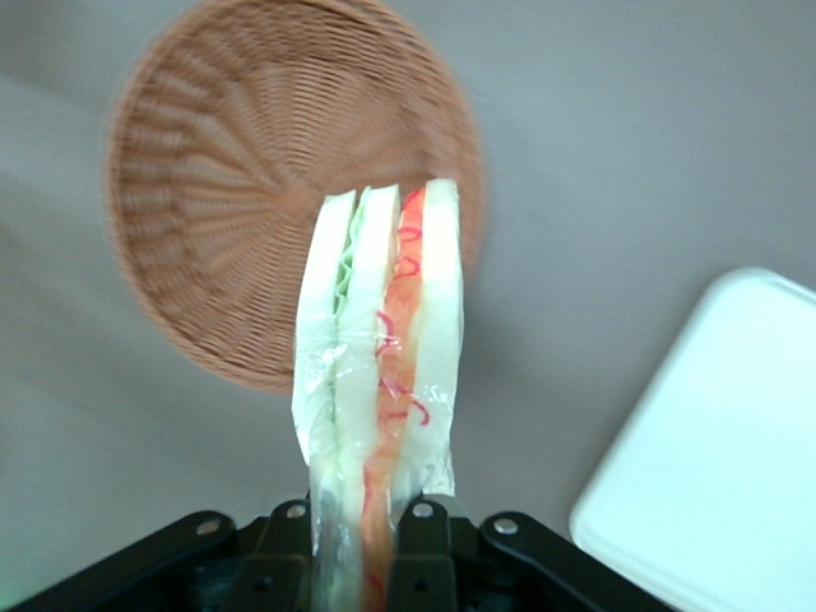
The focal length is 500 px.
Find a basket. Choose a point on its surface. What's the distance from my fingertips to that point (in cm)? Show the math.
Where the fingertips would meet: pixel (374, 471), depth ≈ 16.3 cm
Basket: pixel (264, 107), depth ≈ 40.0 cm
Forward = object depth - fingertip depth = 40.0 - 16.3 = 23.7 cm
Right of the fingertips ≈ -10.7 cm
Down from the fingertips ≈ -21.9 cm
Distance = √(forward² + right² + down²) = √(23.7² + (-10.7)² + (-21.9)²) = 34.0 cm
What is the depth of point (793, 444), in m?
0.38
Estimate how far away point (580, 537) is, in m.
0.42
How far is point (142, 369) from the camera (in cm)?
46.2
